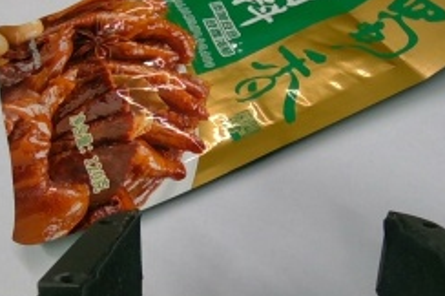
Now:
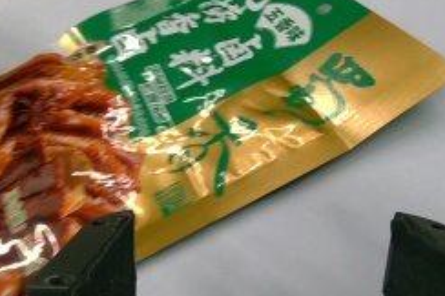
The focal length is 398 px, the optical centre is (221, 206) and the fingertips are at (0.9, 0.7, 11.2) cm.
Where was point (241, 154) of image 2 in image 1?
[311, 85]
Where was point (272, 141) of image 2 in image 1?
[343, 73]
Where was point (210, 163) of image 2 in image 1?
[279, 93]
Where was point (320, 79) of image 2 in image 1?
[389, 16]
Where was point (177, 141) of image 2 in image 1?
[244, 73]
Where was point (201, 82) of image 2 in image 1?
[265, 20]
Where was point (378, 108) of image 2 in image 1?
out of view
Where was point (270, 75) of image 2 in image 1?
[337, 14]
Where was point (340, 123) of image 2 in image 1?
[413, 55]
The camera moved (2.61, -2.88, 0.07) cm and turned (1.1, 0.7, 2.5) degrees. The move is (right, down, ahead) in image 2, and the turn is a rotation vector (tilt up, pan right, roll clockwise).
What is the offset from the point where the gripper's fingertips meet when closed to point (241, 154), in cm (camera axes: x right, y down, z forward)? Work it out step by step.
In image 1: (311, 85)
Lens distortion: small
With the camera's turn undone = (311, 85) rotated by (-1.1, -0.7, -2.5) degrees = (300, 90)
Shift in y = 90 − 154 = -64 px
Pixels from centre = 90 − 206 = -116 px
Depth = (focal length × move down − pixels from centre × move ahead) ÷ shift = (398 × (-2.88) − (-116) × 0.07) ÷ (-64) = (-1146.24 − (-8.12)) ÷ (-64) = -1138.12 ÷ (-64) = 17.8 cm
Right of the camera = (x − centre x) × depth ÷ focal length = (241 − 221) × 17.8 ÷ 398 = 0.9 cm
Down from the camera = (y − centre y) × depth ÷ focal length = (154 − 206) × 17.8 ÷ 398 = -2.3 cm
Offset = (right, down, depth) − fingertips = (0.9, -2.3, 17.8) − (0.9, 0.7, 11.2) = (0.0, -3.0, 6.6) cm
Between the fingers? no
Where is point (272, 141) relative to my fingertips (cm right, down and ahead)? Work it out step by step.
In image 1: (343, 73)
Lens distortion: small
With the camera's turn undone = (343, 73) rotated by (-1.1, -0.7, -2.5) degrees = (331, 77)
Shift in y = 77 − 141 = -64 px
Pixels from centre = 77 − 206 = -129 px
Depth = (focal length × move down − pixels from centre × move ahead) ÷ shift = (398 × (-2.88) − (-129) × 0.07) ÷ (-64) = (-1146.24 − (-9.03)) ÷ (-64) = -1137.21 ÷ (-64) = 17.8 cm
Right of the camera = (x − centre x) × depth ÷ focal length = (272 − 221) × 17.8 ÷ 398 = 2.3 cm
Down from the camera = (y − centre y) × depth ÷ focal length = (141 − 206) × 17.8 ÷ 398 = -2.9 cm
Offset = (right, down, depth) − fingertips = (2.3, -2.9, 17.8) − (0.9, 0.7, 11.2) = (1.4, -3.6, 6.6) cm
Between the fingers? no
